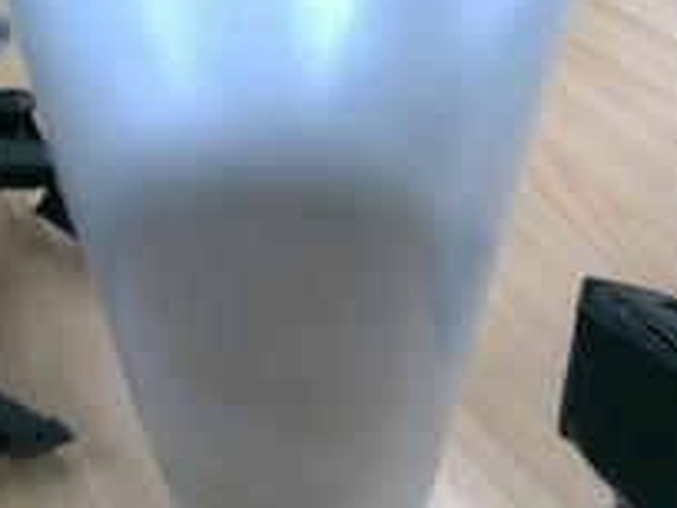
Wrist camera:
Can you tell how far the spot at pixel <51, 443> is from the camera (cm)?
20.4 cm.
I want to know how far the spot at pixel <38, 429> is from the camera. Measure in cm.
20.1 cm.
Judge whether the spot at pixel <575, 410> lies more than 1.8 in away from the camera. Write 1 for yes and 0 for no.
1
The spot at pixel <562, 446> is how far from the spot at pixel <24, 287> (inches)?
7.7 in.
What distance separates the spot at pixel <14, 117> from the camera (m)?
0.244 m.
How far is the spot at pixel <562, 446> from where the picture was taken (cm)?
23.3 cm.
